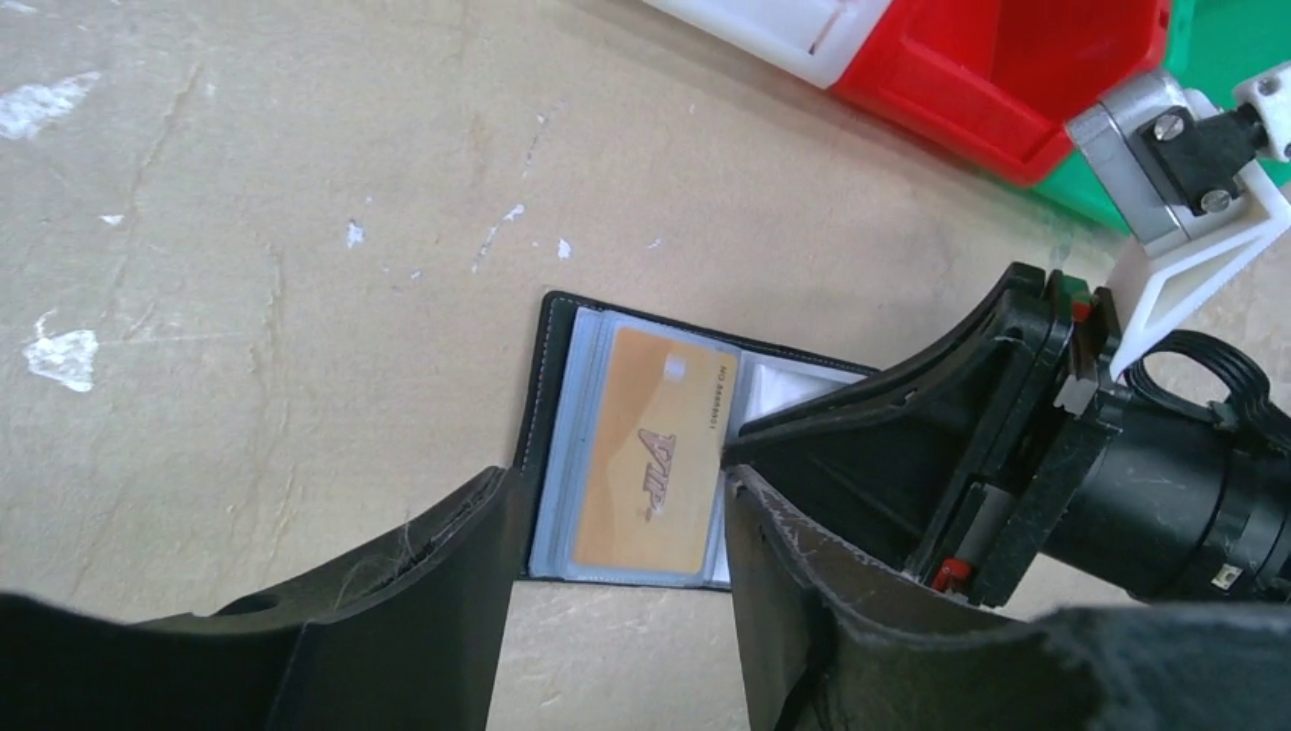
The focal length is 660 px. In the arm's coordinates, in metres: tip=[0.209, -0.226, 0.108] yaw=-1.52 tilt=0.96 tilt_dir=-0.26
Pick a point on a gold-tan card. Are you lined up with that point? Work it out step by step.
Gold-tan card: pixel (670, 376)
Where the gripper would land if lowered straight down: (525, 456)
Error right in the picture ≈ 0.052 m
Error up in the picture ≈ 0.029 m
Picture right, in the arm's axes = (cos(yaw), sin(yaw)) = (cos(-1.52), sin(-1.52)) = (0.051, -0.999)
Picture up, in the arm's axes = (-sin(yaw), cos(yaw)) = (0.999, 0.051)
Move = error right × picture right + error up × picture up = 0.052 × (0.051, -0.999) + 0.029 × (0.999, 0.051) = (0.032, -0.050) m
Target = tip + move = (0.209, -0.226) + (0.032, -0.050) = (0.241, -0.276) m
Distance to move = √(0.032² + (-0.050)²) = 0.059 m
Lined up (within 0.02 m)? 0.059 ≥ 0.02, so no
